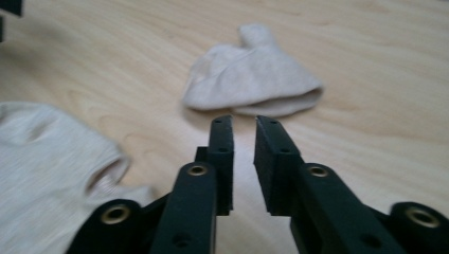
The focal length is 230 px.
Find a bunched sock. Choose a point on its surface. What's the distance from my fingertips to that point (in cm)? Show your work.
Where the fingertips would meet: pixel (242, 140), depth ≈ 11.2 cm
Bunched sock: pixel (251, 74), depth ≈ 16.7 cm
Ahead = object depth − fingertip depth = 16.7 − 11.2 = 5.5 cm
Right of the fingertips ≈ 1.1 cm
Down from the fingertips ≈ -4.4 cm
Straight-line distance = √(ahead² + right² + down²) = √(5.5² + 1.1² + (-4.4)²) = 7.1 cm
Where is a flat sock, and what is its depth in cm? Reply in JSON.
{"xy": [48, 168], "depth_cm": 15.2}
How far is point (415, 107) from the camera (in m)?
0.179
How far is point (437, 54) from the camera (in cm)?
21.5
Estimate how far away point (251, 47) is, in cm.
18.7
